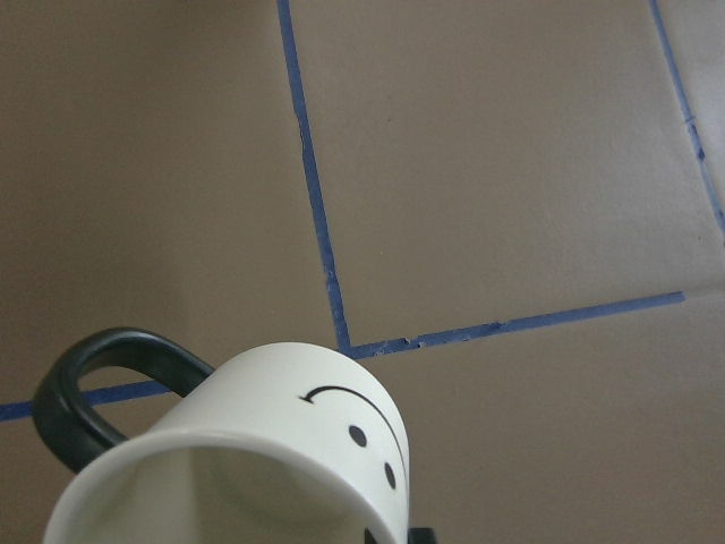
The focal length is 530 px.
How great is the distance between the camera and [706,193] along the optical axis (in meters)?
0.52

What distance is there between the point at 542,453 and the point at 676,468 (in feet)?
0.42

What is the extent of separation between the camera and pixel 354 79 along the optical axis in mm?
440

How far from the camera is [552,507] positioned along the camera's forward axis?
0.41 meters

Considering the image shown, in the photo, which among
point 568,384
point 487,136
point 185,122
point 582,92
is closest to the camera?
point 185,122

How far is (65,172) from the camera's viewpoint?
36.5 cm

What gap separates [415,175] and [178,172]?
0.19 meters

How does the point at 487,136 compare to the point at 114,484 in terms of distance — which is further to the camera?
the point at 487,136

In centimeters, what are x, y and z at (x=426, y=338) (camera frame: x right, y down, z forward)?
(5.0, 5.0, 40.9)

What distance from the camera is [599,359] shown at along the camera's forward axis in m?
0.45

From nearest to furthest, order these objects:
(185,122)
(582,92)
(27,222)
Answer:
(27,222), (185,122), (582,92)

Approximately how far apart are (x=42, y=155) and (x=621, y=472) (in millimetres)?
501

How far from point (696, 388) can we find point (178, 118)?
48.9 centimetres

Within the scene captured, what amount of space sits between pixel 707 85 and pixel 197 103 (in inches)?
20.30

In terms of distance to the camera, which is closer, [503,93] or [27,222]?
[27,222]

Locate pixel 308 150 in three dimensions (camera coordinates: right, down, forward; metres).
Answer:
(-0.043, -0.098, 0.417)

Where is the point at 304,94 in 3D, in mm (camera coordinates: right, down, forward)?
(-47, -145, 426)

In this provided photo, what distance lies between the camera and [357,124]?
43.3 centimetres

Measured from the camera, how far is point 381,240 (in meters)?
0.42

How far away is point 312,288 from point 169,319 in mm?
102

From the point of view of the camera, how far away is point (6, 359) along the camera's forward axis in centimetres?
33.2

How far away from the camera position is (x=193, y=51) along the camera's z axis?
16.08 inches

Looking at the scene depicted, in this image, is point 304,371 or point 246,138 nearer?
point 304,371
